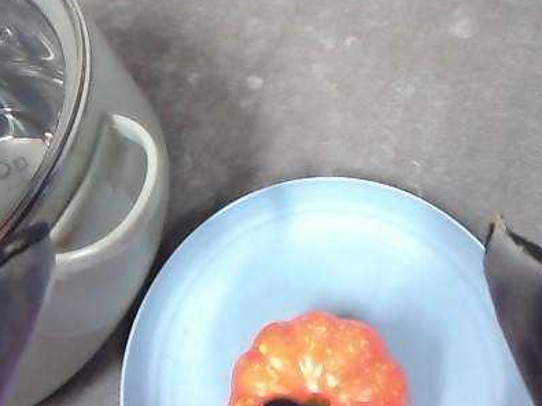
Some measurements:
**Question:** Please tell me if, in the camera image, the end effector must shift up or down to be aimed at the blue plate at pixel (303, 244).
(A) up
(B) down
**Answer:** (B) down

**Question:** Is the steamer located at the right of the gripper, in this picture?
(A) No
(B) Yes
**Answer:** (A) No

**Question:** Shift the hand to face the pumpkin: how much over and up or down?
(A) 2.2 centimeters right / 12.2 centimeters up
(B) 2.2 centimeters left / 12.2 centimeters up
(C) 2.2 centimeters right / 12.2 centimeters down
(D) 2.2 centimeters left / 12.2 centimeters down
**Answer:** (C) 2.2 centimeters right / 12.2 centimeters down

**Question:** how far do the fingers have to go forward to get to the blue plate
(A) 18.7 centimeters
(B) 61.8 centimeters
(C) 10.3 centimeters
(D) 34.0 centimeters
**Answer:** (A) 18.7 centimeters

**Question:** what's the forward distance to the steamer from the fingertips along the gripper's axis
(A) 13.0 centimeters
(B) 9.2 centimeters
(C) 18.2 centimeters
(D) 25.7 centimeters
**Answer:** (B) 9.2 centimeters

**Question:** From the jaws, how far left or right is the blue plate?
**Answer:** 1.9 centimeters right

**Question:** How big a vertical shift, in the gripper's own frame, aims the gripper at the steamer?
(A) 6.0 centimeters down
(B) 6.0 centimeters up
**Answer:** (A) 6.0 centimeters down

